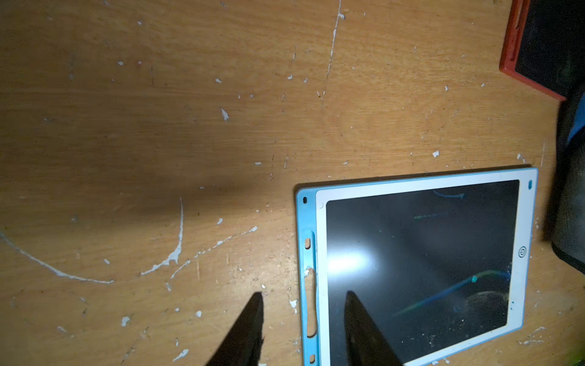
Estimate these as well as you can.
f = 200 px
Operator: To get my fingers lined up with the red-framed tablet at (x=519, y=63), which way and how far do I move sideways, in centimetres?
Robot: 22.5 cm right
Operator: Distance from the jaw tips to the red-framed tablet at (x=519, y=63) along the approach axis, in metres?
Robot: 0.175 m
